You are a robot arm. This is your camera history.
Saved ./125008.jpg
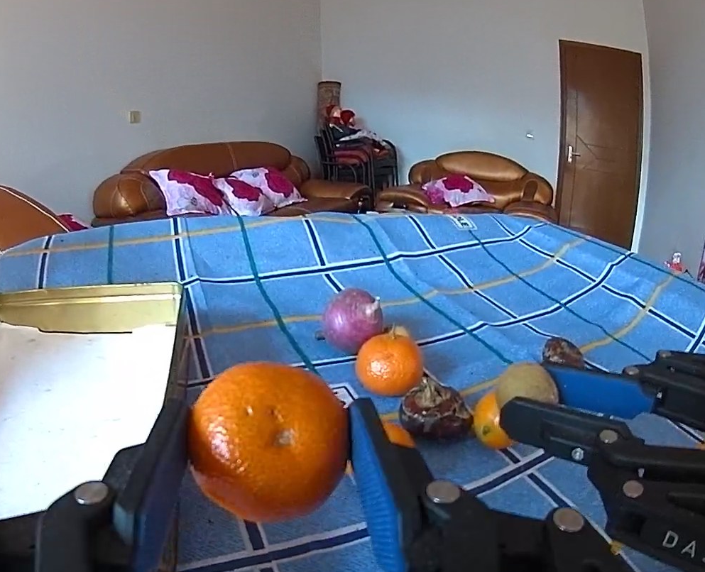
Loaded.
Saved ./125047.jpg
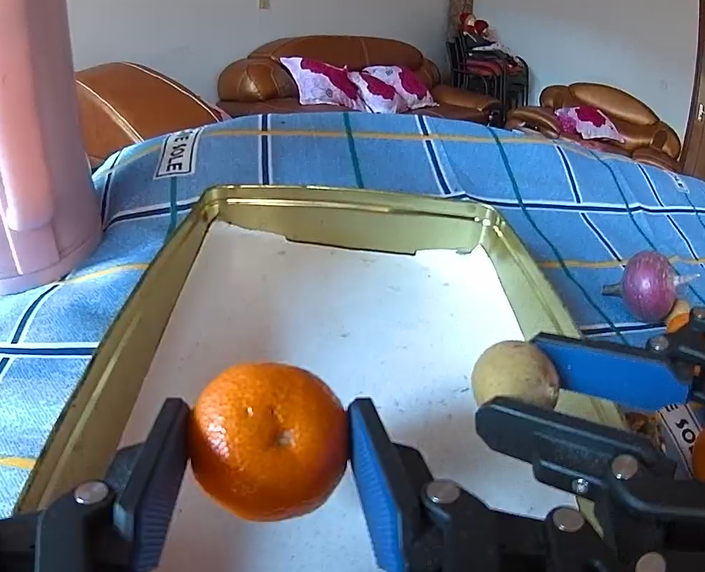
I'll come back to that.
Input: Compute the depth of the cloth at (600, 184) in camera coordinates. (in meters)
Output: 0.41 m
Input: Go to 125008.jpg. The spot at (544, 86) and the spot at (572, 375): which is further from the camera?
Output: The spot at (544, 86)
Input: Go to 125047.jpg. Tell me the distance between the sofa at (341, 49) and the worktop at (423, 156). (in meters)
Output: 2.76 m
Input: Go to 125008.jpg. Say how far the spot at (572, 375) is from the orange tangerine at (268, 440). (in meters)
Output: 0.14 m
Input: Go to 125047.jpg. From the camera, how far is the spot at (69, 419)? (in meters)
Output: 0.11 m
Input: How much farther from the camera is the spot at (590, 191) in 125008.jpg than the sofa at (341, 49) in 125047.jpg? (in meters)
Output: 1.09 m
